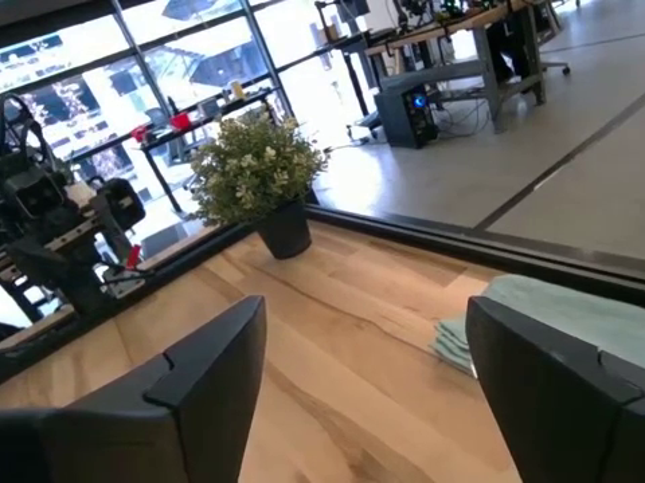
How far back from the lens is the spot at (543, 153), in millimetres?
In camera coordinates, the spot at (543, 153) has a depth of 2382 millimetres.

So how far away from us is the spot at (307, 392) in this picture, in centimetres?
The depth of the spot at (307, 392) is 40.0 centimetres.

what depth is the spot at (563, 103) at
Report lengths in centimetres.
The spot at (563, 103) has a depth from the camera of 289.4 centimetres.

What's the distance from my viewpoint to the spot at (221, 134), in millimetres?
In camera coordinates, the spot at (221, 134) has a depth of 572 millimetres.

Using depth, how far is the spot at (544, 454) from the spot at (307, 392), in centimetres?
The spot at (307, 392) lies at a distance from the spot at (544, 454) of about 34.5 centimetres.

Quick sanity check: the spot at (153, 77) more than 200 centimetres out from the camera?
yes

